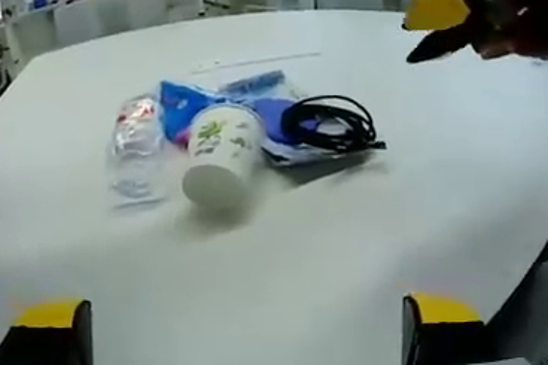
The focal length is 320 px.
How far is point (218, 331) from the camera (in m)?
0.180
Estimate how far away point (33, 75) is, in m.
0.688
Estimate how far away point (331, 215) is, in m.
0.262
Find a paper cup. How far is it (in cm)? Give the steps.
Pixel: (227, 133)
Edge pixels: (188, 151), (257, 162)
Span in pixels = √((257 - 188)² + (162 - 151)²) = 70 px
True span ≈ 5.9 cm
Distance from the camera = focal length × true span / span in pixels = 320 × 5.9 / 70 = 27.0 cm
